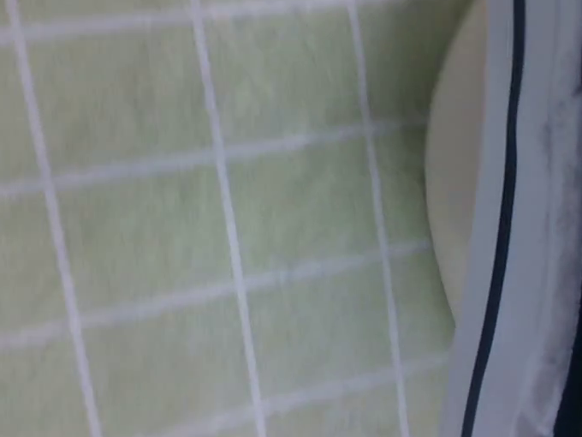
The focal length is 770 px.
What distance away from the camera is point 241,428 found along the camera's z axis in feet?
0.828

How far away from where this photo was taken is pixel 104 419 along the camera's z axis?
24.1cm

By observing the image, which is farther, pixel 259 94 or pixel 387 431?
pixel 387 431

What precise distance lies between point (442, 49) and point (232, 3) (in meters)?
0.071

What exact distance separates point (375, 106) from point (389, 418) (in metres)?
0.107

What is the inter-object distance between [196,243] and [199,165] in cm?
2.4

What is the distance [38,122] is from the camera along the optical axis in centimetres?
22.4

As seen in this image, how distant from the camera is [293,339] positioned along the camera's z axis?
253 mm

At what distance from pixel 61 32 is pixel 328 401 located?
0.464 ft

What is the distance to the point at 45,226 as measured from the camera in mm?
229

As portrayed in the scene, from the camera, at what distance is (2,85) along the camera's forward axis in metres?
0.221

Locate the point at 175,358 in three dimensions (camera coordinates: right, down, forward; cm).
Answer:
(-3.5, 4.3, 24.4)

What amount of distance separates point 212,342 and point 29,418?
2.20 inches

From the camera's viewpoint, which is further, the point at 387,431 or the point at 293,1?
the point at 387,431

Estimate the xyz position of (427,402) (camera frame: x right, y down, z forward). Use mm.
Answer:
(48, 64, 269)

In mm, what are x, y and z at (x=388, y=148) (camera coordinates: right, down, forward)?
(32, -23, 253)

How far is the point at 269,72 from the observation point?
23.9 centimetres

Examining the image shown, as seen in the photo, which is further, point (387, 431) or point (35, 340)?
point (387, 431)

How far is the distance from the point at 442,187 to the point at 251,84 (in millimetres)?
69

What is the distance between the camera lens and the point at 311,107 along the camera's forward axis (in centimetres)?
24.4

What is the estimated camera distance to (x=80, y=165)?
229 millimetres
